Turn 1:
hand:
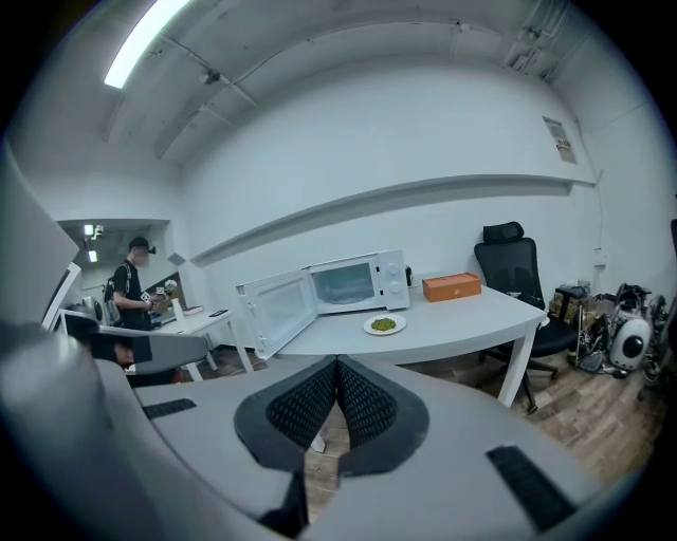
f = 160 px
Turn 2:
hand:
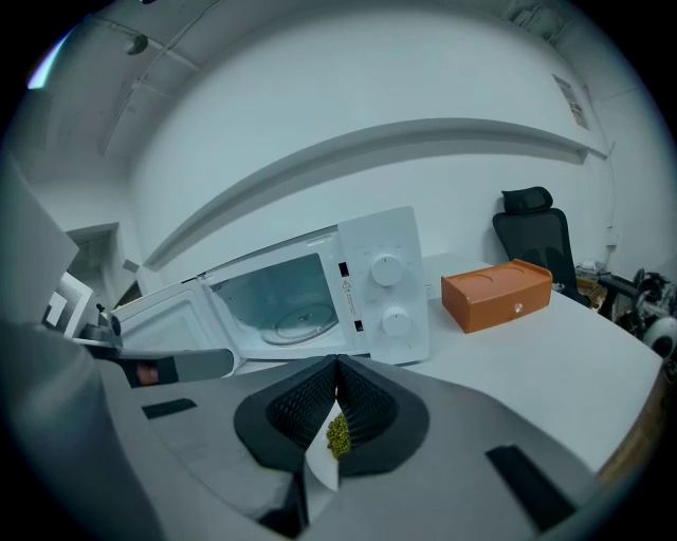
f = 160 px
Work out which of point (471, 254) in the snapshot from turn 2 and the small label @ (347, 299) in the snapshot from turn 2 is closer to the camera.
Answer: the small label @ (347, 299) in the snapshot from turn 2
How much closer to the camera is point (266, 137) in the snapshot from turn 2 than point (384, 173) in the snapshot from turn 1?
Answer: 0.40 m
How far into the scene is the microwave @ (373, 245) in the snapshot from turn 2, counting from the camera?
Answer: about 0.19 m
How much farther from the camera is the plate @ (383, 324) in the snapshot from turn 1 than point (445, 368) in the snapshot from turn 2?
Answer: 0.33 m
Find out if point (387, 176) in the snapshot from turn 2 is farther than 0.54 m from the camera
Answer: yes
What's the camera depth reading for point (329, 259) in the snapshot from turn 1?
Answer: about 1.45 m
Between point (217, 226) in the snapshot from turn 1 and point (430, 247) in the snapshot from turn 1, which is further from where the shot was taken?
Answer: point (217, 226) in the snapshot from turn 1
